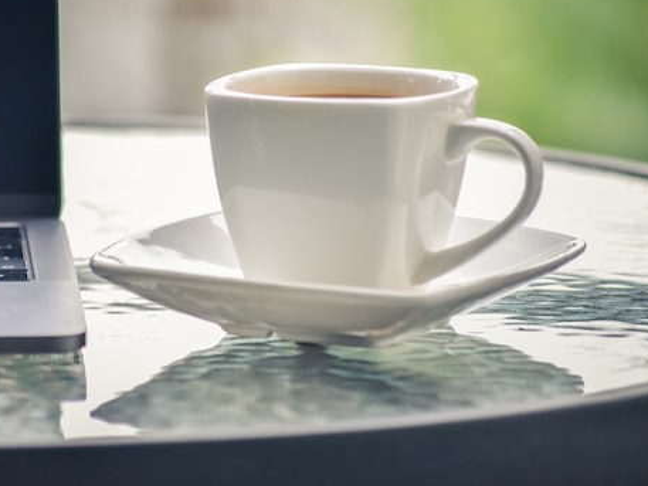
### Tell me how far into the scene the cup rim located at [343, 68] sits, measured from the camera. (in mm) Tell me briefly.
Somewhere near 669 mm.

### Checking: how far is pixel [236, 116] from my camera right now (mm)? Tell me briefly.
The camera is 612 mm from pixel [236, 116].

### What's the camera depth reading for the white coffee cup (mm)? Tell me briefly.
It's roughly 603 mm from the lens.

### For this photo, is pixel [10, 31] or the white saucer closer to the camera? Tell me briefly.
Looks like the white saucer.

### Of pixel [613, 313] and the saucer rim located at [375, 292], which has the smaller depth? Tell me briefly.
The saucer rim located at [375, 292], I think.

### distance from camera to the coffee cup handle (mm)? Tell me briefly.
About 606 mm.

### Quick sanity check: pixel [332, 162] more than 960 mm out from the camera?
no

